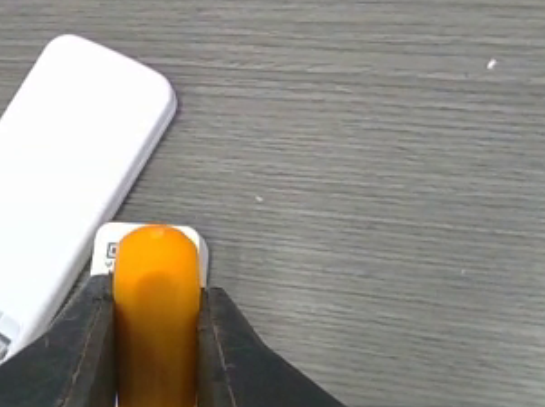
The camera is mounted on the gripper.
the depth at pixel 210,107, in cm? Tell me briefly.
The range from the camera to pixel 210,107 is 25.7 centimeters.
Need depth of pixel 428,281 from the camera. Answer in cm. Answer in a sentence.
From the viewpoint of this photo, pixel 428,281 is 23.4 centimeters away.
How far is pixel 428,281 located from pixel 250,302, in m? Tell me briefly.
Going straight from pixel 428,281 to pixel 250,302 covers 0.057 meters.
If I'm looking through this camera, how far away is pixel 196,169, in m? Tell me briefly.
Measured from the camera, pixel 196,169 is 0.251 meters away.
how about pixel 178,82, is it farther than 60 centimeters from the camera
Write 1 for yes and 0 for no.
0
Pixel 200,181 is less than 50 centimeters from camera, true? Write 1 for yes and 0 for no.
1
